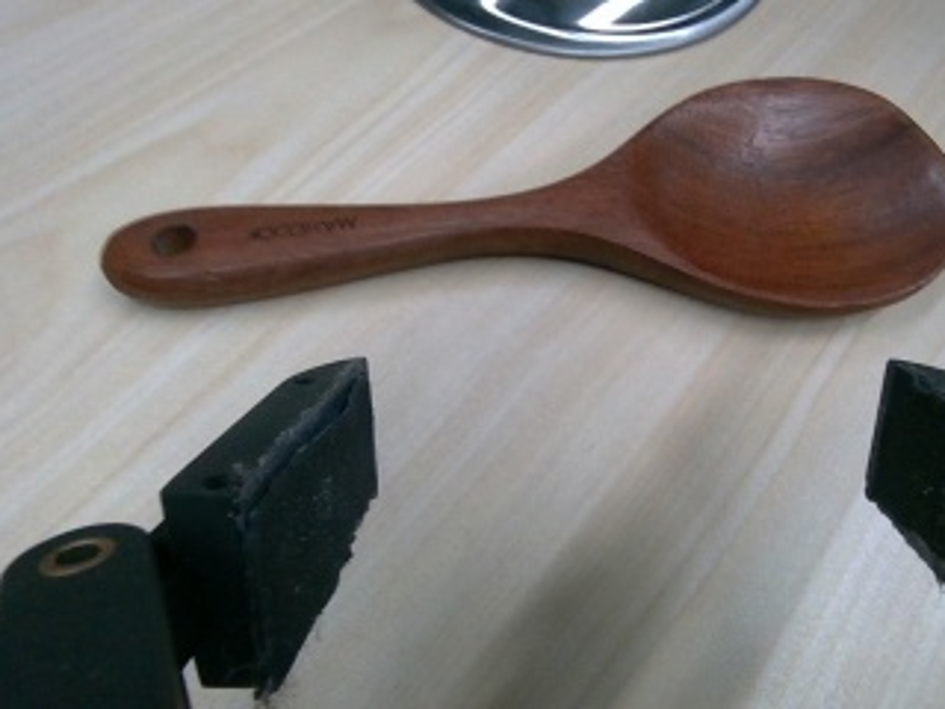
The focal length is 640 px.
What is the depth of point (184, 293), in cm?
14.6
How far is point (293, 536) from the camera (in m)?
0.071
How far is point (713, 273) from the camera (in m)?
0.155
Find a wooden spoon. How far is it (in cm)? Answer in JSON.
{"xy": [772, 202], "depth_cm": 17.5}
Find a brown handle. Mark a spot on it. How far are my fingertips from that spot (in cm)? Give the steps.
Where the fingertips would meet: at (621, 397), depth: about 11.4 cm
Brown handle: at (214, 255), depth: about 14.6 cm
Ahead = object depth - fingertip depth = 14.6 - 11.4 = 3.2 cm
Right of the fingertips: about -9.0 cm
Down from the fingertips: about -3.0 cm
Total distance = sqrt(ahead^2 + right^2 + down^2) = sqrt(3.2^2 + (-9.0)^2 + (-3.0)^2) = 10.0 cm
